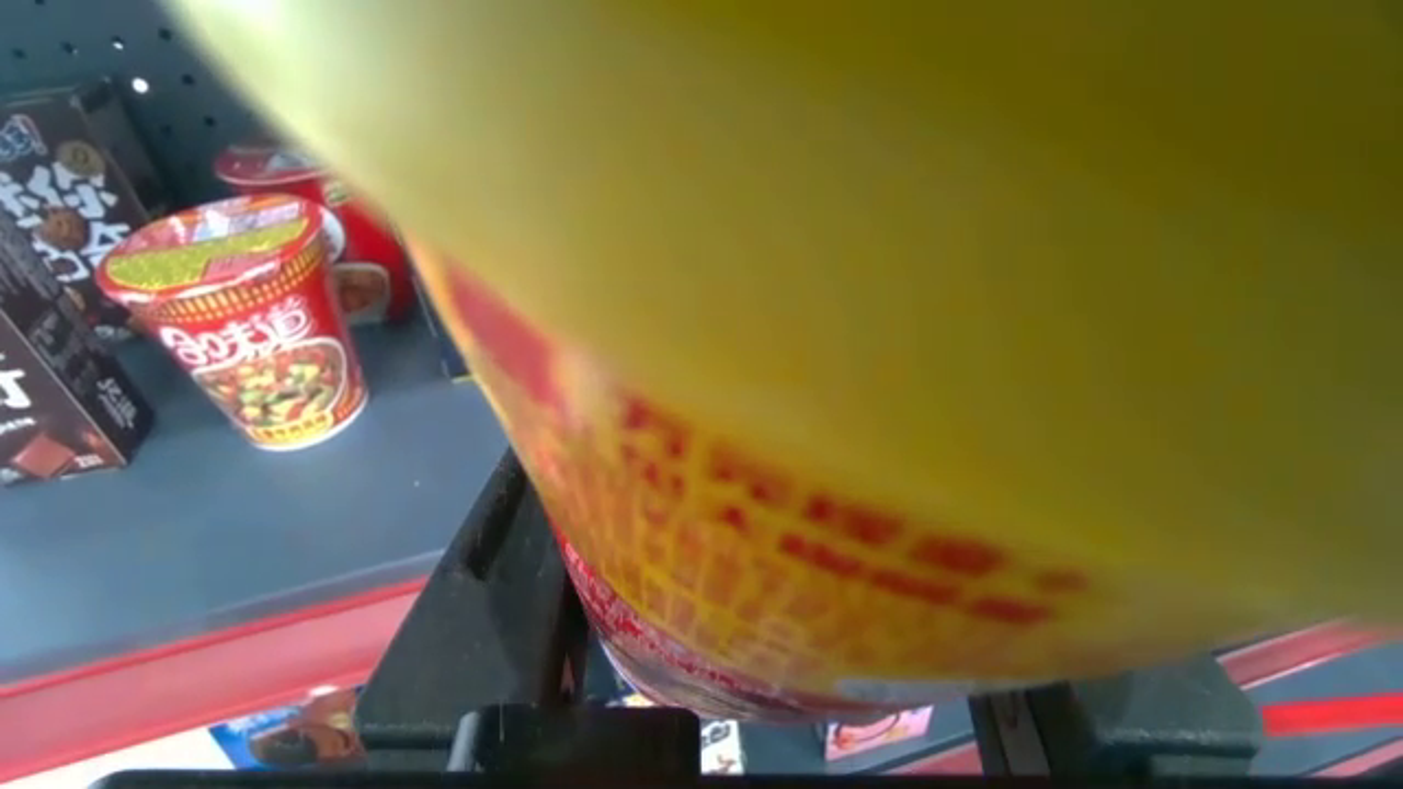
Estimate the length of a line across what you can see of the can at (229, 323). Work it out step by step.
Real size ≈ 12.1 cm
Edge pixels: (200, 206), (261, 448)
Apparent size = √((261 - 200)² + (448 - 206)²) = 250 px
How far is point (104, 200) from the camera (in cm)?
39.5
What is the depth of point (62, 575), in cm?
31.8
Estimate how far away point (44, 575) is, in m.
0.318
